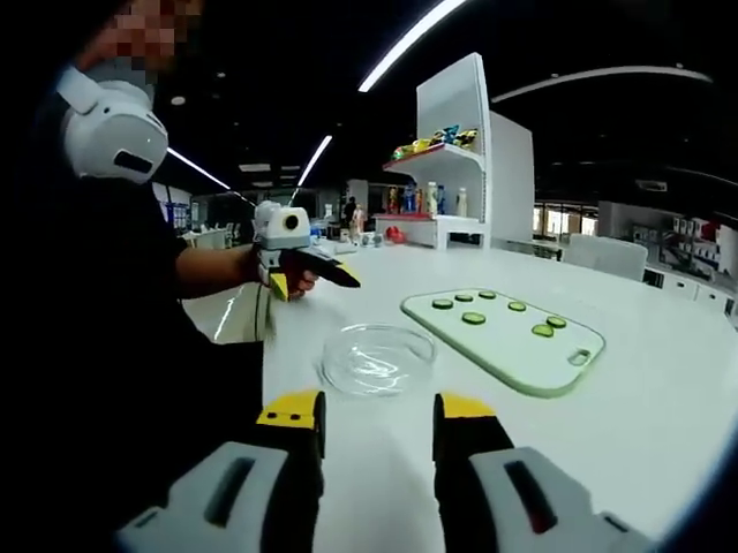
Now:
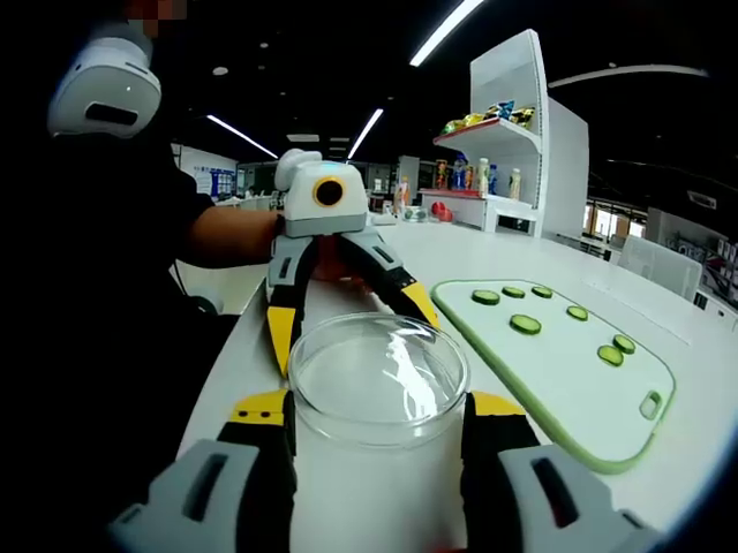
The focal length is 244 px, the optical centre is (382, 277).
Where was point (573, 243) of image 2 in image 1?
[524, 248]
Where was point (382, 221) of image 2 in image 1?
[343, 250]
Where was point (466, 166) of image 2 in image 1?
[415, 189]
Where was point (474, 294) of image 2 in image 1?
[433, 303]
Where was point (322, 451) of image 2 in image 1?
[360, 403]
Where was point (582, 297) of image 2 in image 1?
[524, 294]
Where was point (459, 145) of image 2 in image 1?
[408, 170]
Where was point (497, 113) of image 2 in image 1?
[442, 138]
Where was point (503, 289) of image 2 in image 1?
[455, 297]
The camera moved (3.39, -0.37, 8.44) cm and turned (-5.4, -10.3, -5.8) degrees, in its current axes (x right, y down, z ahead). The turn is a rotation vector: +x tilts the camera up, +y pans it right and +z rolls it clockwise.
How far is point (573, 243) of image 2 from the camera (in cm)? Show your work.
In image 1: (524, 248)
Lens distortion: too large to triangulate
Estimated depth ≈ 205.1 cm
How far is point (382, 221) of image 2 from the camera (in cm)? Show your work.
In image 1: (343, 250)
Lens distortion: small
With the camera's turn undone = (343, 250) rotated by (5.4, 10.3, 5.8) degrees = (391, 225)
Shift in x = 391 - 382 = 9 px, too small to triangulate
Estimated depth ≈ 85.4 cm
